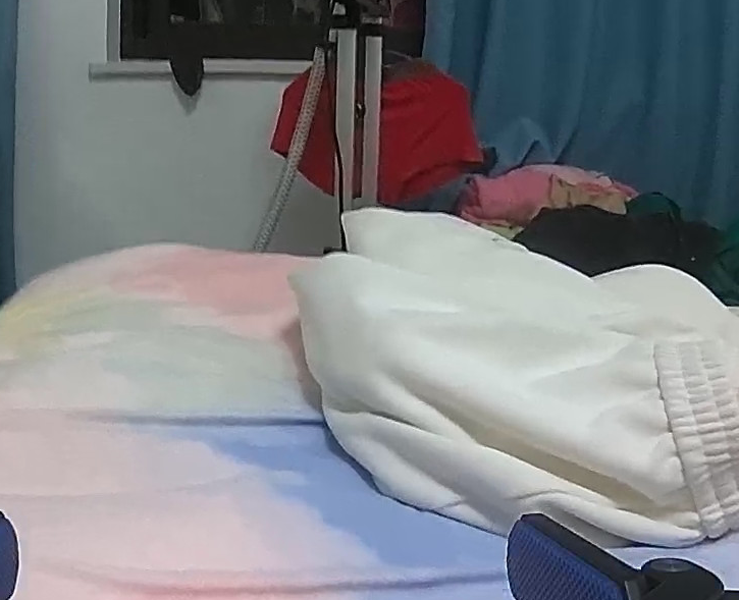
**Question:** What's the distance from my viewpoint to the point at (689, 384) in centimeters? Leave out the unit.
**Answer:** 42.3

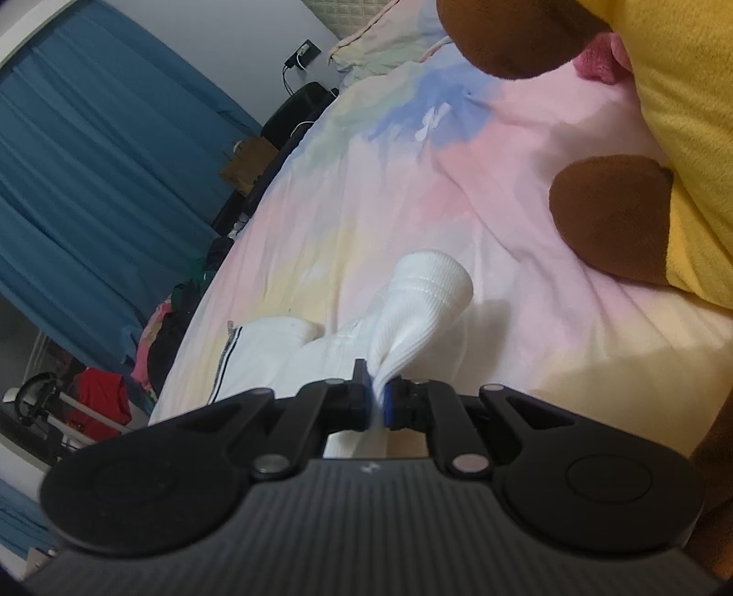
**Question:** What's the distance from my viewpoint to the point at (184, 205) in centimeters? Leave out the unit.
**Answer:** 165.4

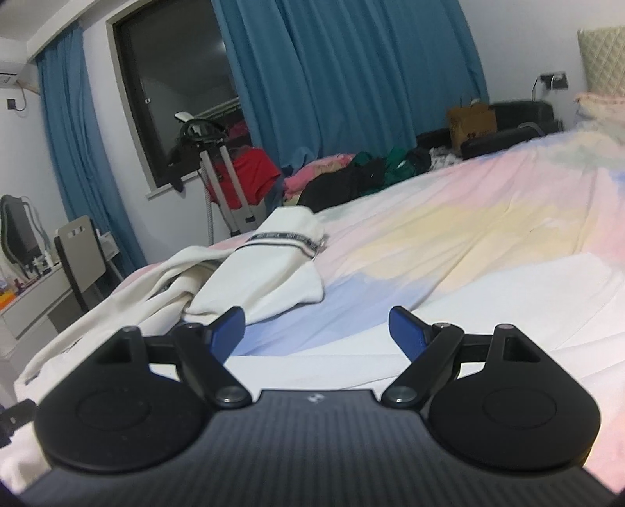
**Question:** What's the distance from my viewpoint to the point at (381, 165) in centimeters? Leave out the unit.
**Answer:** 140.1

